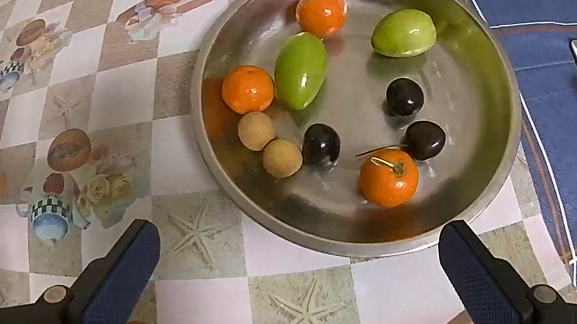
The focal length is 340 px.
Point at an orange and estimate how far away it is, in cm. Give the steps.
Position in the image: (248, 88)
Opposite edges: (221, 93), (273, 84)
Size in the image = √((273 - 221)² + (93 - 84)²) = 53 px
Physical size ≈ 3.6 cm
Distance from the camera = focal length × physical size / size in the image = 340 × 3.6 / 53 = 23.1 cm
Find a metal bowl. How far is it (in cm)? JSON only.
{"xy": [467, 80], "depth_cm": 24.1}
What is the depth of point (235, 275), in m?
0.199
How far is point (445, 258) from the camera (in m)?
0.096
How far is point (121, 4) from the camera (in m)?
0.306
